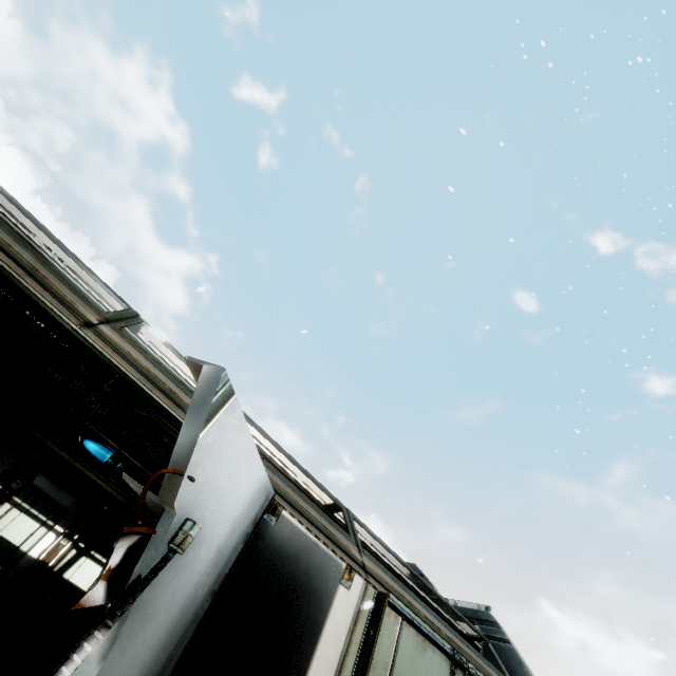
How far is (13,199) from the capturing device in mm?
3438

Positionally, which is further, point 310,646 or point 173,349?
point 173,349

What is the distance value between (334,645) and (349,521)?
4.99ft

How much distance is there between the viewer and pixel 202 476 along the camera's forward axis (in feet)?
6.58

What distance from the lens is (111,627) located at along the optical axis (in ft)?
4.98

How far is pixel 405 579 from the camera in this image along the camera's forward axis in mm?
5324

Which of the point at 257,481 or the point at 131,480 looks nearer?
the point at 131,480

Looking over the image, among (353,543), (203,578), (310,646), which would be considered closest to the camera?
(203,578)

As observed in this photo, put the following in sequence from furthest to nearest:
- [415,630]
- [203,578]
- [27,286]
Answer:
[415,630] → [27,286] → [203,578]

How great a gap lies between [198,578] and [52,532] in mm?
8588

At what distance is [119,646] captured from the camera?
1.67 metres

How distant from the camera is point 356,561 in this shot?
3.62 meters

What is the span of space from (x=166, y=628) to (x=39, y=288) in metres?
2.55

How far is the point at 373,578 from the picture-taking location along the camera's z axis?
364 centimetres

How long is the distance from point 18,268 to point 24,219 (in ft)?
12.2

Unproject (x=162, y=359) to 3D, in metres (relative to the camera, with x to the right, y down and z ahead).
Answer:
(-2.20, 0.27, 4.23)

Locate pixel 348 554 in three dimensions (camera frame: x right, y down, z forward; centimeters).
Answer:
(11, 229, 358)

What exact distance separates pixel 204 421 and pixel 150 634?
1.17 m

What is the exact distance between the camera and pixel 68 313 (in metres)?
2.71

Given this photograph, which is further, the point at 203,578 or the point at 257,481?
the point at 257,481

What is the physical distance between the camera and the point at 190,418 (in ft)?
6.45

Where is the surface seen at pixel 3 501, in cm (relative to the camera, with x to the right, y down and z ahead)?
(-746, 364, 755)

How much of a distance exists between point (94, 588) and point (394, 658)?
2711mm
